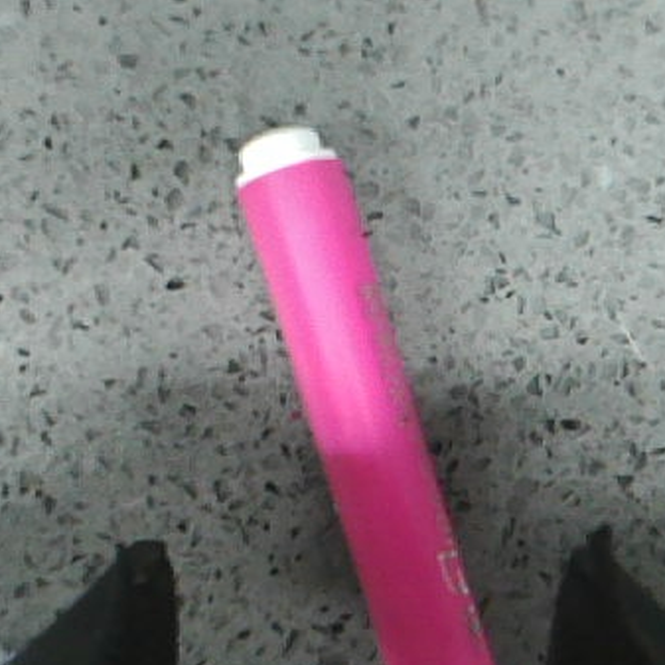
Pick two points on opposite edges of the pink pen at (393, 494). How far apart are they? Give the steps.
Physical size ≈ 1.5 cm
Edges: (337, 512), (437, 481)
Size in pixels = √((437 - 337)² + (512 - 481)²) = 105 px
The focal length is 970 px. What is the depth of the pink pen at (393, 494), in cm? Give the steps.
Distance = focal length · physical size / size in pixels = 970 · 1.5 / 105 = 13.9 cm
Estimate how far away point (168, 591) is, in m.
0.104
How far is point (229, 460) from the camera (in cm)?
14.6
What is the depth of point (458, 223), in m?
0.151
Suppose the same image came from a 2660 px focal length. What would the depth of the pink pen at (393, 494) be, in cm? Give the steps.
Distance = focal length · physical size / size in pixels = 2660 · 1.5 / 105 = 38.0 cm
